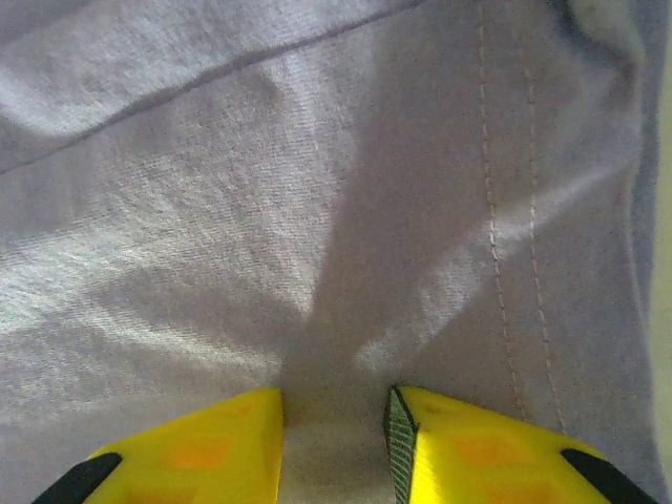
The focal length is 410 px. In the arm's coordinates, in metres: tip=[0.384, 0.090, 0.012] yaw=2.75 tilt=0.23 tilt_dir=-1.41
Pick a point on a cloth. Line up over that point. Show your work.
Cloth: pixel (328, 200)
Where the gripper would land: (337, 409)
Gap right in the image ≈ -0.002 m
Gap up in the image ≈ 0.047 m
Image right, in the arm's axes = (cos(yaw), sin(yaw)) = (cos(2.75), sin(2.75)) = (-0.924, 0.382)
Image up, in the arm's axes = (-sin(yaw), cos(yaw)) = (-0.382, -0.924)
Move = gap right · image right + gap up · image up = -0.002 · (-0.924, 0.382) + 0.047 · (-0.382, -0.924) = (-0.016, -0.044) m
Goal = tip + move = (0.384, 0.090) + (-0.016, -0.044) = (0.368, 0.046) m
Distance to move = √((-0.016)² + (-0.044)²) = 0.047 m
Lined up before the move (within 0.02 m)? 0.047 ≥ 0.02, so no
